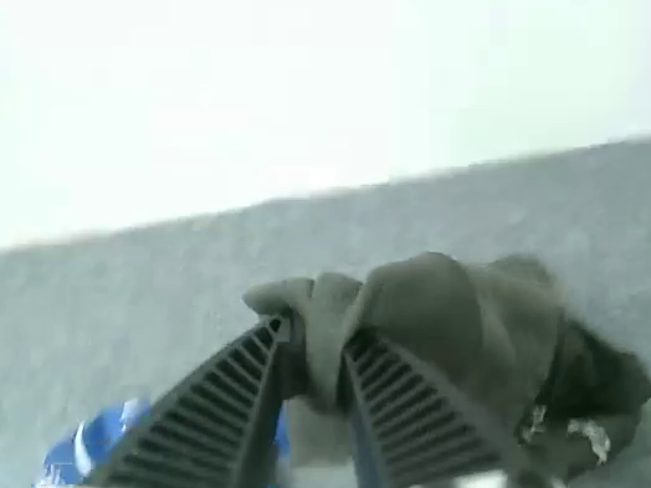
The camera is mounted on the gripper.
> Looking at this photo, what's the depth of the point at (138, 25)? In m, please. Return JSON.
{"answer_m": 0.480}
> Distance of the point at (456, 417) from the lens? In m, please. Return JSON.
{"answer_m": 0.091}
> Need the farther of the point at (436, 425) and the point at (106, 126) from the camera. Return JSON.
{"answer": "point at (106, 126)"}
> At what distance from the camera does the point at (640, 82) appear? In m, please. Return JSON.
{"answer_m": 0.497}
> I'm trying to figure out if the point at (276, 317) or the point at (434, 394) is closer to the camera. Which? Return JSON.
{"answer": "point at (434, 394)"}
